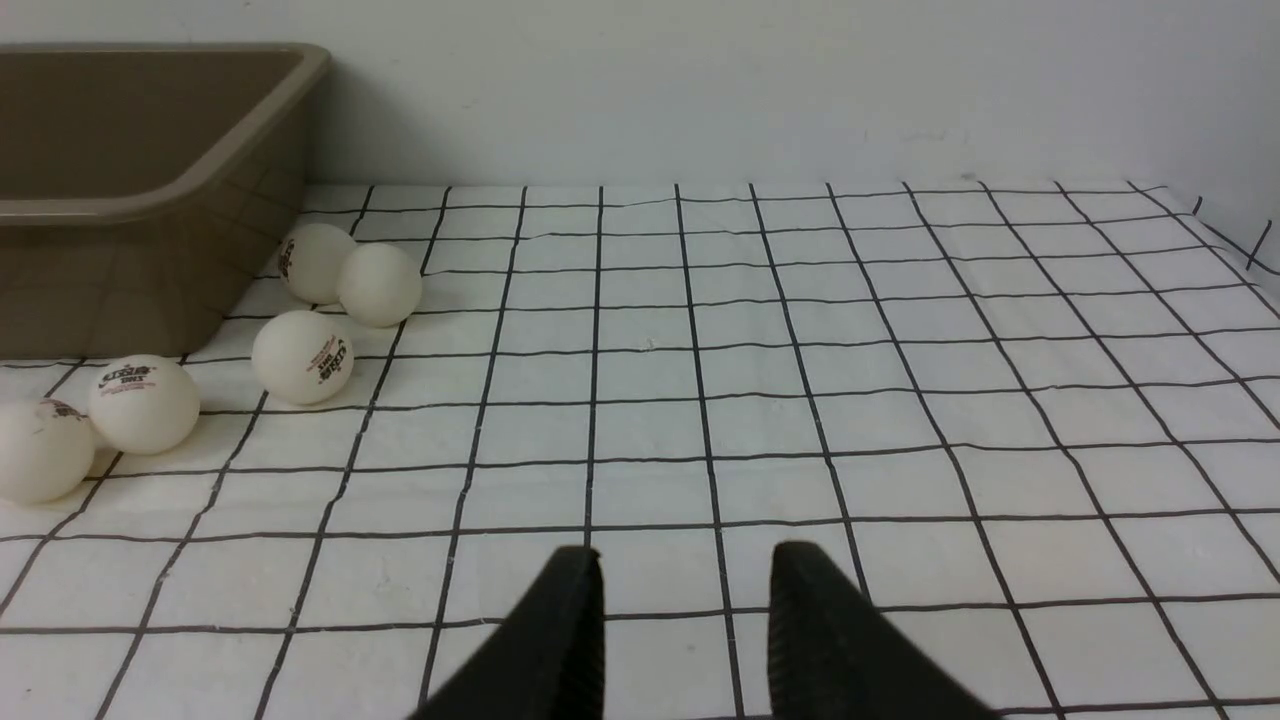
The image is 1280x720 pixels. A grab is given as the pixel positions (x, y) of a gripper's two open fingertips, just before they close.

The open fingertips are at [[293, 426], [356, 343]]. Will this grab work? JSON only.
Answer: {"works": true}

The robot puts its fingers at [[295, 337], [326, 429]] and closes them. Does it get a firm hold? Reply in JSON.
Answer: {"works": false, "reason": "blocked"}

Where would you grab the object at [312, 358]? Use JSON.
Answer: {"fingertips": [[251, 433], [359, 334]]}

